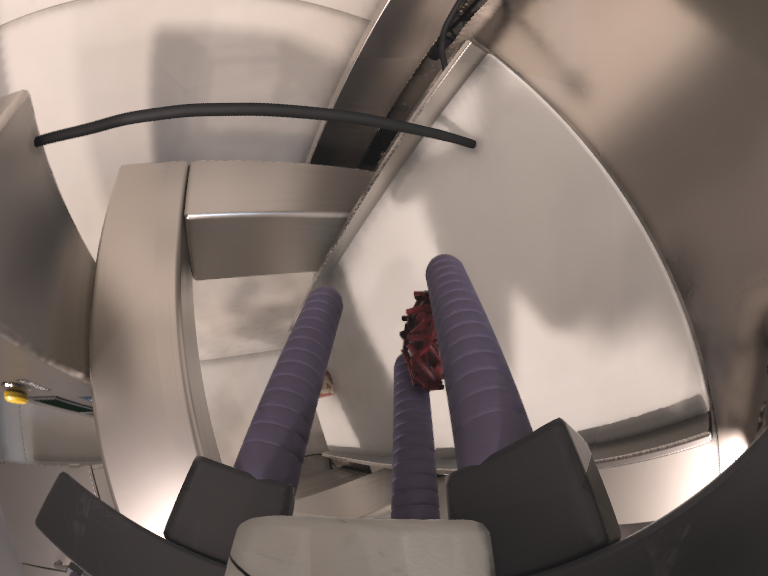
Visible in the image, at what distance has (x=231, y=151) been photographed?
0.335 meters

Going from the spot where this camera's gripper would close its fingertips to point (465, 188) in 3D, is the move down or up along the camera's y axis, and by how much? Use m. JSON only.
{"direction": "up", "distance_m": 0.073}

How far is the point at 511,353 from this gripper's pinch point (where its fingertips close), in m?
0.076

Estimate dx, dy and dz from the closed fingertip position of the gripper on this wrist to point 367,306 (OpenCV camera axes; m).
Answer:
(-0.021, 0.008, 0.150)

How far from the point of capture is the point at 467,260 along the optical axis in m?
0.179

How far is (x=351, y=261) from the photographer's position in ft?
1.023

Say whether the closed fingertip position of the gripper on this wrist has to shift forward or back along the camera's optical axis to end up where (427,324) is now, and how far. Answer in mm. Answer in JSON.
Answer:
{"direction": "back", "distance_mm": 24}

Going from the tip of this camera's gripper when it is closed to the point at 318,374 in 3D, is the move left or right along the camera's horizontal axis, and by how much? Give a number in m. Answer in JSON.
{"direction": "left", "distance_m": 0.025}

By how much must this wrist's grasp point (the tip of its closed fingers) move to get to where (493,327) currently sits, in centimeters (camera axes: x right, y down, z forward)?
(6.1, 1.3, 2.5)

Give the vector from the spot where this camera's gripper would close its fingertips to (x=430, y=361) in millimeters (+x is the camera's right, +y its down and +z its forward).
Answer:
(15, 20, -23)

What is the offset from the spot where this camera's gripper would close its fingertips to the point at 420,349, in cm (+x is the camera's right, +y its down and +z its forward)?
(1.0, 1.5, -2.5)

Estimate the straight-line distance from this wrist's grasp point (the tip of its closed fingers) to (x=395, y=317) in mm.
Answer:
112

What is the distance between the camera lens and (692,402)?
2.66 inches

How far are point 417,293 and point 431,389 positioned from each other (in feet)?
0.135

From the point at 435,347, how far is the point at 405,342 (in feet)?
0.055

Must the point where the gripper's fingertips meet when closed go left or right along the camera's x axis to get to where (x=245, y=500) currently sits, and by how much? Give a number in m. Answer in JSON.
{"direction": "left", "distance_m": 0.034}

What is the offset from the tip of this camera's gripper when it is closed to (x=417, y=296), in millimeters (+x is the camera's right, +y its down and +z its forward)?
(10, -7, -18)

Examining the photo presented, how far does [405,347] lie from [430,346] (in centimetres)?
1.7

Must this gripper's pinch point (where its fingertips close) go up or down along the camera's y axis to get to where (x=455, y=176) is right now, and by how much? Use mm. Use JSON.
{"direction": "up", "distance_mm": 83}

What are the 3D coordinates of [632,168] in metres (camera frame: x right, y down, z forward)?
(0.161, -0.078, 0.131)
